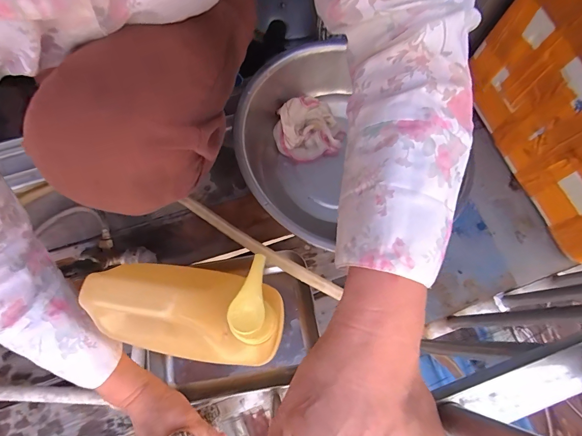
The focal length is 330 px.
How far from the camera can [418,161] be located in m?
0.207

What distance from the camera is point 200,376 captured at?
0.515m

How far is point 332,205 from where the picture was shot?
587 mm

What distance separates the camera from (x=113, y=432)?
470mm

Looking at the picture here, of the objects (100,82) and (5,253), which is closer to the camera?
(100,82)

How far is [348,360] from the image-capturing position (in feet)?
0.585

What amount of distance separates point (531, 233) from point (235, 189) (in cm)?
55.0

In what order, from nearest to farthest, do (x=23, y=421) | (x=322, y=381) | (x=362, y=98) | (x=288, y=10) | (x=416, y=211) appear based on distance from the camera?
(x=322, y=381), (x=416, y=211), (x=362, y=98), (x=23, y=421), (x=288, y=10)

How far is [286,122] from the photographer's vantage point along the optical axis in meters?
0.589

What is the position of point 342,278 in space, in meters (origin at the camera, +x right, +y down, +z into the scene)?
(0.084, 0.100, 0.556)

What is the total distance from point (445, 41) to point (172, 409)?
1.394 ft

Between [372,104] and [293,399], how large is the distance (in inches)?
7.73

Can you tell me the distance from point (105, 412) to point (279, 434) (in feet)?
1.436

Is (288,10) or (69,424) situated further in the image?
(288,10)

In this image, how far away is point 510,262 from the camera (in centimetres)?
61.7

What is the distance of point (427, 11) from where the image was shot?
22.2 centimetres

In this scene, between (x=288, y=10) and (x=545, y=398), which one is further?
(x=288, y=10)

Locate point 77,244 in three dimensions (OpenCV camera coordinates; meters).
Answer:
(-0.374, 0.046, 0.555)

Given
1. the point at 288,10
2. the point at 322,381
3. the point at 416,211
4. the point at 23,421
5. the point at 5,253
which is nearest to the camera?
the point at 322,381

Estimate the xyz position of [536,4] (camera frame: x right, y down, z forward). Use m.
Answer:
(0.377, -0.330, 0.538)

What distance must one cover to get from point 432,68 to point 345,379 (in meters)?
0.198

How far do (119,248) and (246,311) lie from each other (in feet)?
1.316

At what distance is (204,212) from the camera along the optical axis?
0.543m
